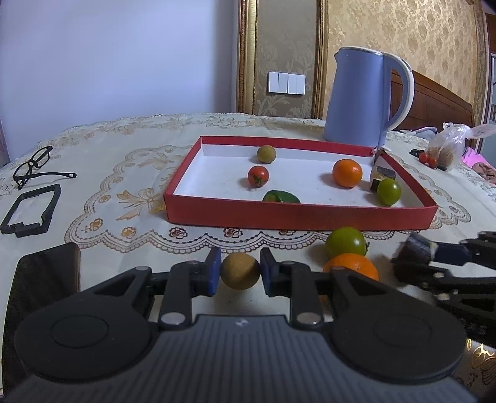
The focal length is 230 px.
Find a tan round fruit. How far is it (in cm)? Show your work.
Pixel: (240, 270)
Edge pixels: (237, 290), (243, 252)
Apparent size = sqrt((243 - 237)^2 + (290 - 252)^2) = 38 px
Real size ≈ 2.2 cm
Distance from the camera = focal length * real size / apparent size = 230 * 2.2 / 38 = 13.3 cm
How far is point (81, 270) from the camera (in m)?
0.16
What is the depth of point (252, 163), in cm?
35.1
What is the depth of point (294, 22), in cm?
75.9
